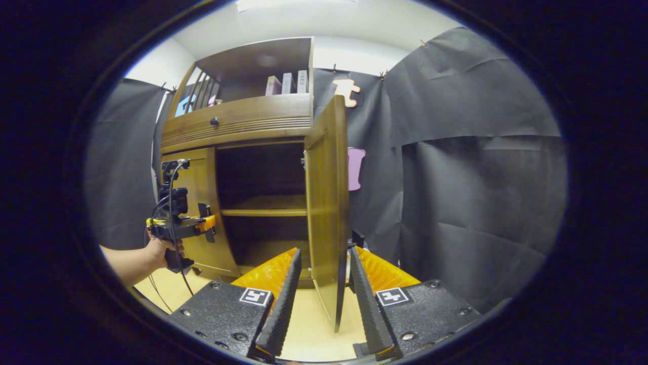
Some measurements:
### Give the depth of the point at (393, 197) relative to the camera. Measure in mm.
Approx. 1049 mm

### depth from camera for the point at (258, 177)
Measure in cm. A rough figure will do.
Approx. 72 cm

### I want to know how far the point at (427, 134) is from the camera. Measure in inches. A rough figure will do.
Approx. 25 in

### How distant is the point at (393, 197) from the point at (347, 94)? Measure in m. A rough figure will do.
Approx. 0.89 m

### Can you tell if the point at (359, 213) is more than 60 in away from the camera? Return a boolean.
False

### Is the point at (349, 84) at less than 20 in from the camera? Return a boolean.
False

